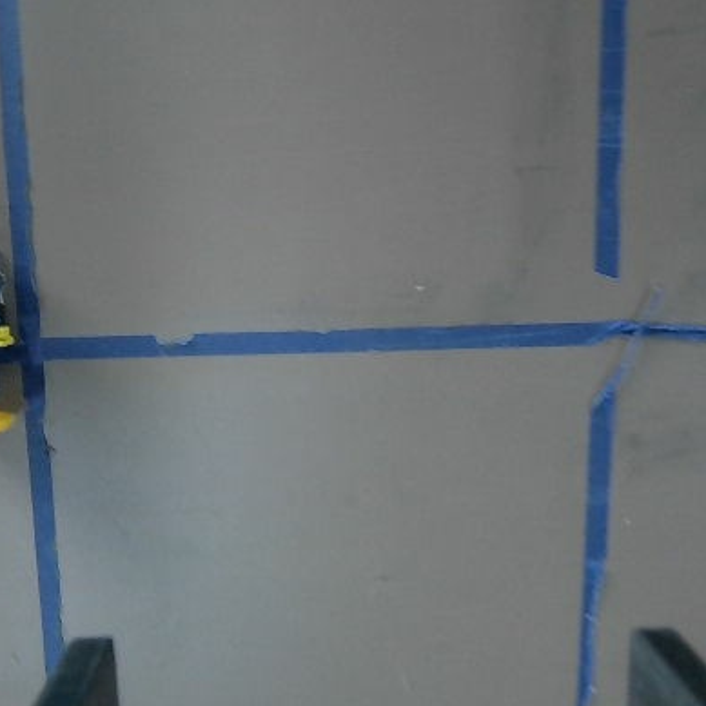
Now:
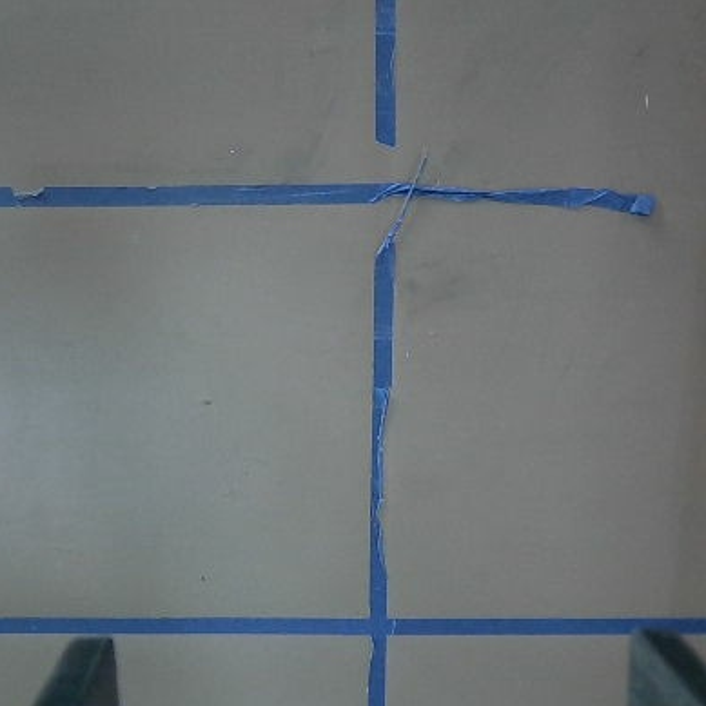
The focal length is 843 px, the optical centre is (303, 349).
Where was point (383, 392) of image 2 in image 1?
[597, 566]
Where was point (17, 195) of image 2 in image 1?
[161, 343]
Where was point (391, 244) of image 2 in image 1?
[610, 392]
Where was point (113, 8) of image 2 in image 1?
[278, 123]
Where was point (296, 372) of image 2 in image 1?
[493, 544]
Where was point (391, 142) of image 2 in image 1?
[613, 273]
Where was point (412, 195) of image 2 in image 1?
[639, 335]
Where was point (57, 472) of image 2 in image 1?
[205, 660]
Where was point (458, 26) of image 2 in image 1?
[698, 134]
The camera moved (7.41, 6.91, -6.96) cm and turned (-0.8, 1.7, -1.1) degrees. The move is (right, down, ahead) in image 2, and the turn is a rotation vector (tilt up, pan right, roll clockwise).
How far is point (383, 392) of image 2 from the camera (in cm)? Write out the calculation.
Match in image 1: (597, 566)
Lens distortion: small
With the camera's turn undone = (597, 566) rotated by (0.8, -1.7, 1.1) degrees = (564, 557)
Disparity in x = 564 − 383 = 181 px
Pixels from centre = 564 − 303 = 261 px
Depth = (focal length × move right − pixels from centre × move ahead) / disparity = (843 × 7.41 − 261 × (-6.96)) / 181 = (6246.63 − (-1816.56)) / 181 = 8063.19 / 181 = 44.5 cm
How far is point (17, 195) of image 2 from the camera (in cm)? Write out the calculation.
Match in image 1: (161, 343)
Lens distortion: small
With the camera's turn undone = (161, 343) rotated by (0.8, -1.7, 1.1) degrees = (135, 328)
Disparity in y = 328 − 195 = 133 px
Pixels from centre = 328 − 349 = -21 px
Depth = (focal length × move down − pixels from centre × move ahead) / disparity = (843 × 6.91 − (-21) × (-6.96)) / 133 = (5825.13 − 146.16) / 133 = 5678.97 / 133 = 42.7 cm
